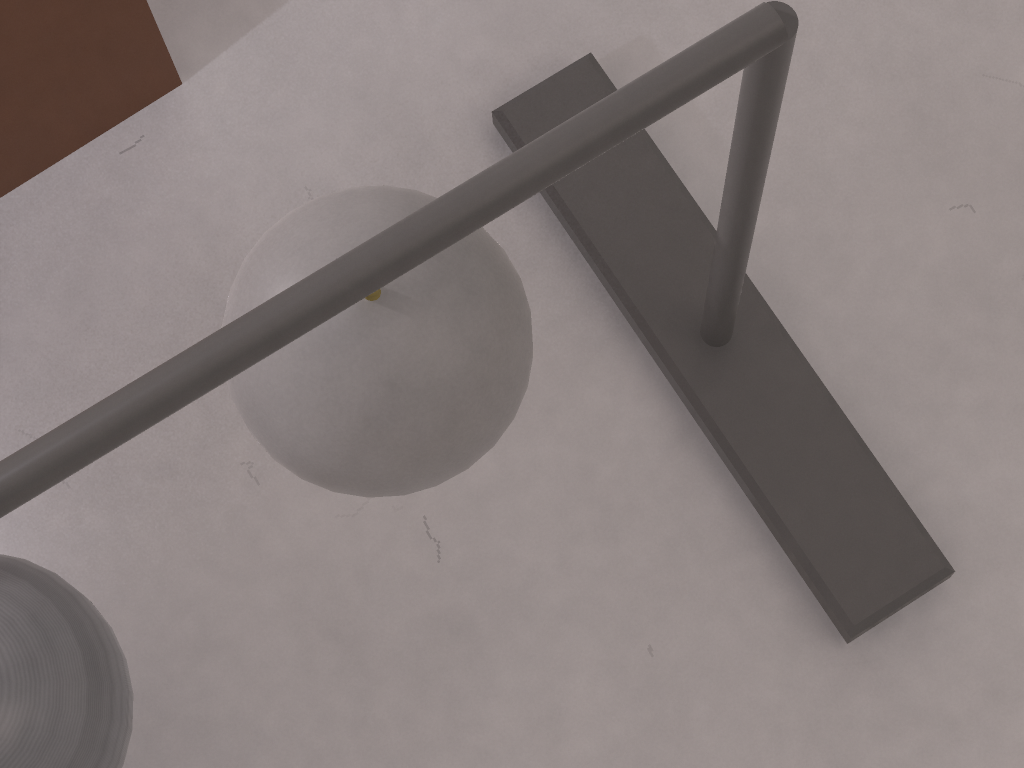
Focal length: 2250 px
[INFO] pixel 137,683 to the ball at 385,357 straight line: 19.3cm
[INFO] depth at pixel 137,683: 54.3cm
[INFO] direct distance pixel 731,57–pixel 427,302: 6.6cm
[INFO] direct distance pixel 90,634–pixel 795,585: 17.8cm
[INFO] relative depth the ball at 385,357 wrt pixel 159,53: -18.3cm
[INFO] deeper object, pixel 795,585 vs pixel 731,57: pixel 795,585
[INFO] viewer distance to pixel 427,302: 38.3cm
